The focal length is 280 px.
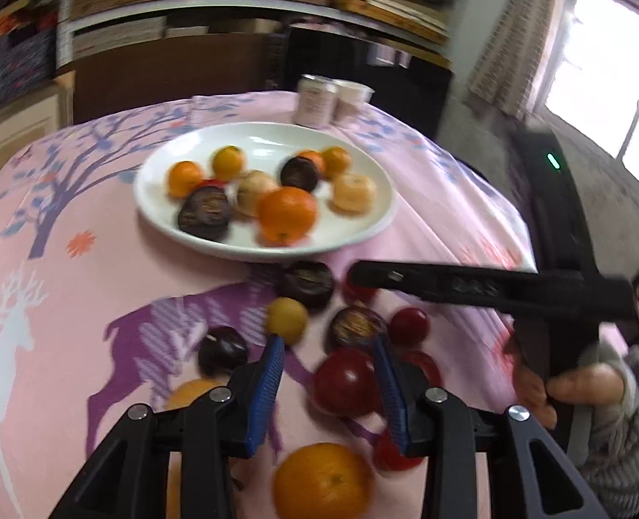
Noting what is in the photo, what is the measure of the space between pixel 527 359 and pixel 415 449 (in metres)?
0.12

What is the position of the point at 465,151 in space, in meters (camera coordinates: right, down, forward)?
(0.862, -0.653, 1.431)

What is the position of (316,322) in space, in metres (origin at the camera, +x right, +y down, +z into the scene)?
(-0.002, 0.043, 0.190)

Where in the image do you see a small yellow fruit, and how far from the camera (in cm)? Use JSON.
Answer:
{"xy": [287, 319], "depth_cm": 16.1}

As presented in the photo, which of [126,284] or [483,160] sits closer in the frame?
[126,284]

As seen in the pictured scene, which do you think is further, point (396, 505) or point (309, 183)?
point (309, 183)

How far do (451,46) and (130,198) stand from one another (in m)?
1.82

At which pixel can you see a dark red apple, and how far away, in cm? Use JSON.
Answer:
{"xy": [344, 383], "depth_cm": 12.2}

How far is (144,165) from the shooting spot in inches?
8.90

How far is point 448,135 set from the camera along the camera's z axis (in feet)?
4.87

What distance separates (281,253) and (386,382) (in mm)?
109

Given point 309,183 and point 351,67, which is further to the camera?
point 351,67

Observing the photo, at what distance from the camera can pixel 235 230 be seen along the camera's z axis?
22.6 centimetres

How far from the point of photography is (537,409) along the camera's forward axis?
0.11 meters

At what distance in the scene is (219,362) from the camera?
0.14 meters

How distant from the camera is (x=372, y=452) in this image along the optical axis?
13.2 centimetres

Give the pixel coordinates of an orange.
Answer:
(322,486)

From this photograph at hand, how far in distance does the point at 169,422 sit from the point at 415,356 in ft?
0.43

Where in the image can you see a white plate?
(370, 228)

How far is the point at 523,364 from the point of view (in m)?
0.13

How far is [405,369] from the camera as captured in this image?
9.0 cm
